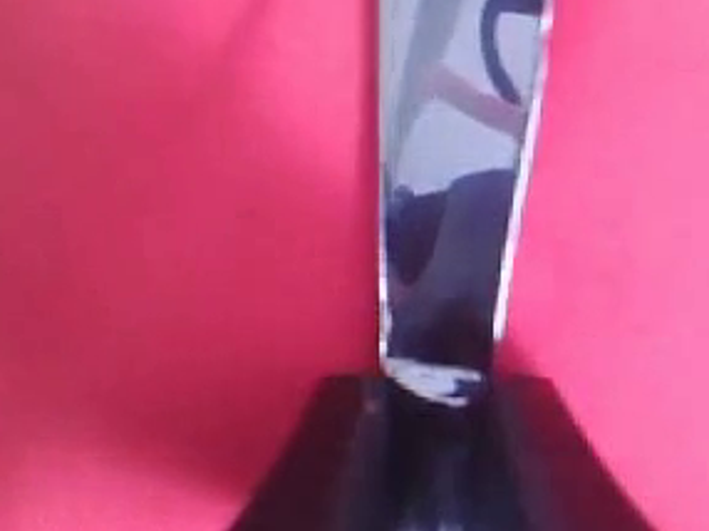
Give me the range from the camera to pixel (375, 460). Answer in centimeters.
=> Approximately 10.1 centimeters.
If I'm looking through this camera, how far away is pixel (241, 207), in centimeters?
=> It's 11.7 centimeters away.
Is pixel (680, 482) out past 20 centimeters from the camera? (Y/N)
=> N
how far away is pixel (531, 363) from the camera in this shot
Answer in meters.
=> Around 0.119 meters.
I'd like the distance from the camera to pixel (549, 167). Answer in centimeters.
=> About 11.2 centimeters.
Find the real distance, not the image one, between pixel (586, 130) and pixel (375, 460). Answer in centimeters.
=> About 3.5 centimeters, straight-line.
